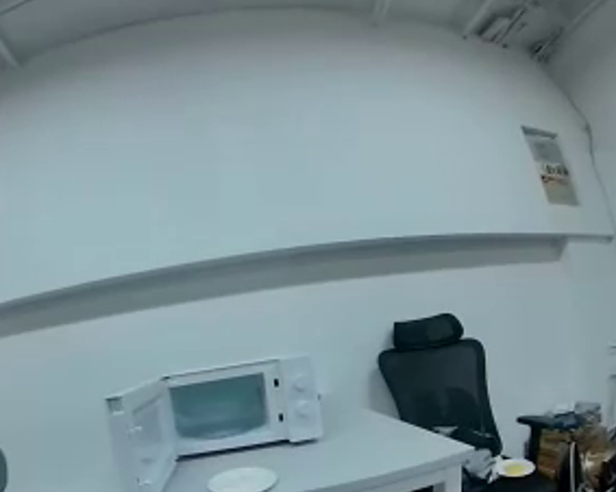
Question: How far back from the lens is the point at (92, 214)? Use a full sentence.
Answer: The distance between the lens and the point at (92, 214) is 138 cm.

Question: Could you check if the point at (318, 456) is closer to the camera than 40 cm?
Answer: No

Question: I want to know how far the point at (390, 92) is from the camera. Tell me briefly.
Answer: The depth of the point at (390, 92) is 211 cm.

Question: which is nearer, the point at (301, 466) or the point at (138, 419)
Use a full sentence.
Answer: Of the point at (301, 466) and the point at (138, 419), nearest the camera position is the point at (138, 419).

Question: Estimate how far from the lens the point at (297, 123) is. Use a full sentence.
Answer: The z-distance from the camera to the point at (297, 123) is 184 cm.

